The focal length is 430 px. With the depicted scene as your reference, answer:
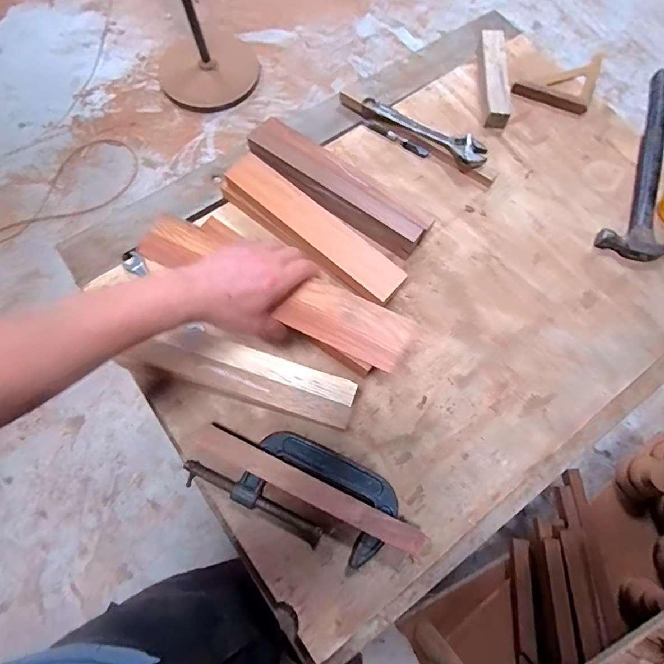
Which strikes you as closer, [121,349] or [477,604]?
[121,349]

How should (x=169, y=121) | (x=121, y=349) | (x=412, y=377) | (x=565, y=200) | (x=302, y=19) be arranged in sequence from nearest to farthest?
(x=121, y=349)
(x=412, y=377)
(x=565, y=200)
(x=169, y=121)
(x=302, y=19)

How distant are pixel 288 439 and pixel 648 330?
1.873 ft

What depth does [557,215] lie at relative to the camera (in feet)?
2.37

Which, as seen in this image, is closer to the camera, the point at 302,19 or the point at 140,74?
the point at 140,74

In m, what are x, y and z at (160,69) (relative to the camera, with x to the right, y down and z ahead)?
(-0.702, -1.070, 1.738)

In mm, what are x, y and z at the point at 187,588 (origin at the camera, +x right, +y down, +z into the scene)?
(-198, 352, 585)

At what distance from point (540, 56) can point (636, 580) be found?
1163mm

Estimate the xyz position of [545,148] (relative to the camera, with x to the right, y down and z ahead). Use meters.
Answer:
(0.389, -0.333, 0.774)

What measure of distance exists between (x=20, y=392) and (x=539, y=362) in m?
0.64

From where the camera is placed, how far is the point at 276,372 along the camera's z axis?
54.3cm

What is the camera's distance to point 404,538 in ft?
1.72

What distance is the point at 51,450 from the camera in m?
1.24

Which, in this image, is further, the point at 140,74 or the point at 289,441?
the point at 140,74

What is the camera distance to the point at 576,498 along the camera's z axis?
3.378ft

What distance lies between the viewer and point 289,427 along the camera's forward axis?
60.4cm

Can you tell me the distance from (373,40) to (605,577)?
2118 mm

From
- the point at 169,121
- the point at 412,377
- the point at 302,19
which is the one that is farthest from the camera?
the point at 302,19

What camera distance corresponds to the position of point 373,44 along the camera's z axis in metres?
1.87

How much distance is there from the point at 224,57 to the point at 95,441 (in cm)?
153.9

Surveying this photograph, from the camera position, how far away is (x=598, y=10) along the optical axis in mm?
1915

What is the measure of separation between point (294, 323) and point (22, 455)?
3.974 feet

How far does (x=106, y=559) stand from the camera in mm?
1159
